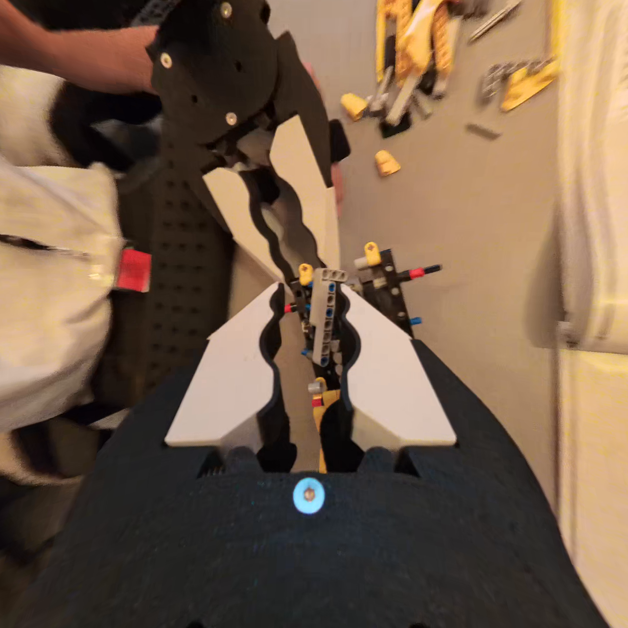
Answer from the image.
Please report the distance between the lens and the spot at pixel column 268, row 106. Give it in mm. About 148 mm.
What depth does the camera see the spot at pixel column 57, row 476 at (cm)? About 39.5 cm.
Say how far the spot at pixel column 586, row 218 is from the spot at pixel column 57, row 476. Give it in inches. About 26.5 in.
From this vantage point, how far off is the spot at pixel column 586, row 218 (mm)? About 165 mm.
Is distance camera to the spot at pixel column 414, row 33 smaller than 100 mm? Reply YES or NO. NO.
